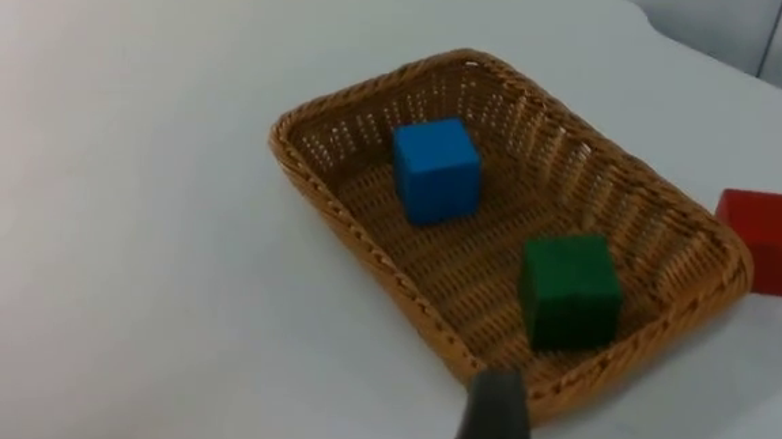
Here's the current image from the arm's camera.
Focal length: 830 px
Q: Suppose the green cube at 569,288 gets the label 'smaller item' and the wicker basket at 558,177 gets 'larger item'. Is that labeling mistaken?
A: no
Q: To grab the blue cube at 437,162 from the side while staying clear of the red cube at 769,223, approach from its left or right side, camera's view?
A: left
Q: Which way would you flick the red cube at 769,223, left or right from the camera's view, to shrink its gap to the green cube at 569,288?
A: left
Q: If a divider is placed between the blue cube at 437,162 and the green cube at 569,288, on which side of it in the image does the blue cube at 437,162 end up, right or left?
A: left
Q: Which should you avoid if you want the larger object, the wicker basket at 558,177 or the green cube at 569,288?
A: the green cube
